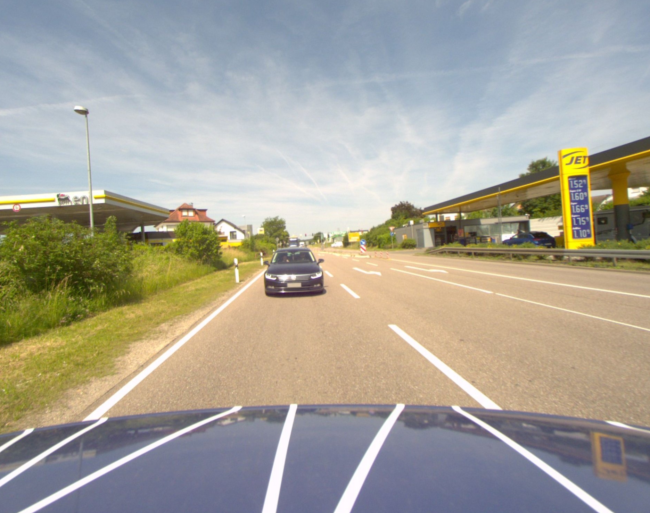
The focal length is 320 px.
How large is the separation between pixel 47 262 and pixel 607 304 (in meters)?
13.2

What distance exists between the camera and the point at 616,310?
7.51m

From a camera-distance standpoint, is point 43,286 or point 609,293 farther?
point 609,293

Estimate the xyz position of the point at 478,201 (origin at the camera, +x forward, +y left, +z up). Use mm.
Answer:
(31698, -14310, 5295)

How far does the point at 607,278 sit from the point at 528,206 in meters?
55.8

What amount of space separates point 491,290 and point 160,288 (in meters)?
11.8

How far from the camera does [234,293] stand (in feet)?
37.4

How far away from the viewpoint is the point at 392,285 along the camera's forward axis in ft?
39.1

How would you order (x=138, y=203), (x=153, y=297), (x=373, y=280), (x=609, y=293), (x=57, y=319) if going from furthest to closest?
(x=138, y=203) > (x=373, y=280) > (x=153, y=297) > (x=609, y=293) > (x=57, y=319)

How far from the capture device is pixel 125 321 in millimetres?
7357

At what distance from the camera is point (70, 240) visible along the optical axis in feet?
26.9

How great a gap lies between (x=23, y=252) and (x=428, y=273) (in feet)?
49.6

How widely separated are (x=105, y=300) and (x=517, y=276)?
49.4 feet

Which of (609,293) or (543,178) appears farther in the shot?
(543,178)

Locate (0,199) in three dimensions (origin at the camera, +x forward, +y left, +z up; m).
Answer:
(21.17, 24.37, 4.27)

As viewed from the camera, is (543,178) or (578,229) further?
(543,178)

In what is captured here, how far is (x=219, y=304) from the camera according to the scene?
9291 mm

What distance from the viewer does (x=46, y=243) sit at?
7.45 meters

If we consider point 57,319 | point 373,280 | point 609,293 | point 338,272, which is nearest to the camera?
point 57,319

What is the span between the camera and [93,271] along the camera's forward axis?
766cm

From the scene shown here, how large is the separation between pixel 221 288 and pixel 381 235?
157 feet

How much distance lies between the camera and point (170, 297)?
10615 mm

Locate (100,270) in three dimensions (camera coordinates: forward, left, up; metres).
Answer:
(8.06, 6.16, -0.40)
